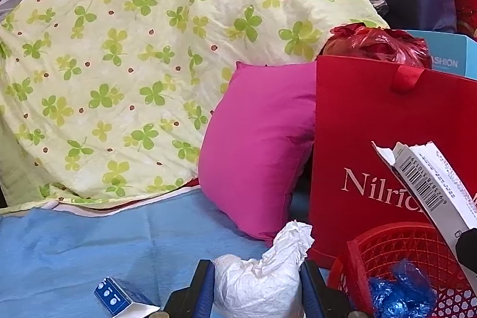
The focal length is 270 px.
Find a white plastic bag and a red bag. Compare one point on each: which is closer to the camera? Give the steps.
White plastic bag: pixel (258, 294), depth ≈ 10.6 cm
Red bag: pixel (414, 115), depth ≈ 24.0 cm
Comparison: 10.6 < 24.0
Closer: white plastic bag
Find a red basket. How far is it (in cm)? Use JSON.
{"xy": [380, 256], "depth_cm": 29.7}
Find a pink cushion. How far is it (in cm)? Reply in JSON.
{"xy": [256, 149], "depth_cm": 49.1}
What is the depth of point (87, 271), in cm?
46.8
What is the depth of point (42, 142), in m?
0.70
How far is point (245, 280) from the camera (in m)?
0.11
